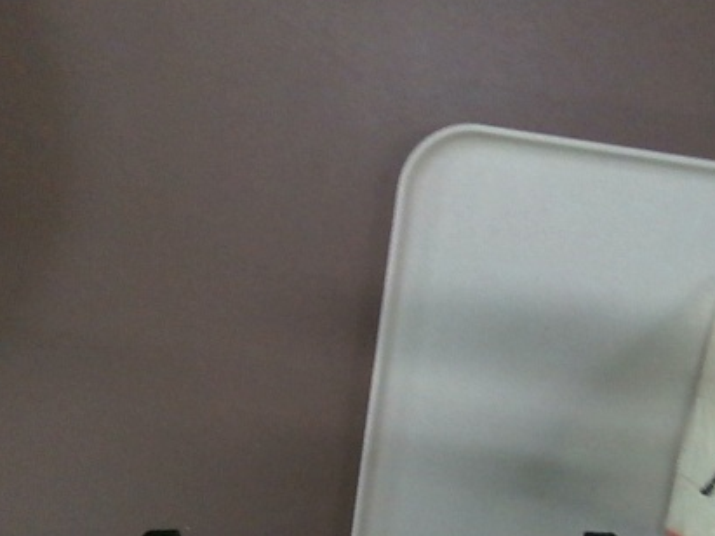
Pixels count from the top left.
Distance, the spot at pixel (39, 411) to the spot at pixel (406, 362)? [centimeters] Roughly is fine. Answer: 21 cm
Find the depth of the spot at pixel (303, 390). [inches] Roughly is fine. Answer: 14 in
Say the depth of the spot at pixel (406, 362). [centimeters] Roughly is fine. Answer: 34 cm
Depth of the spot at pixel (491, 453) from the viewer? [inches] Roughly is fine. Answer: 13 in
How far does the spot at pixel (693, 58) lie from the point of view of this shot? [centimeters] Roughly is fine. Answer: 29 cm
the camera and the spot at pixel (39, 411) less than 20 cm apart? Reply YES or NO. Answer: NO
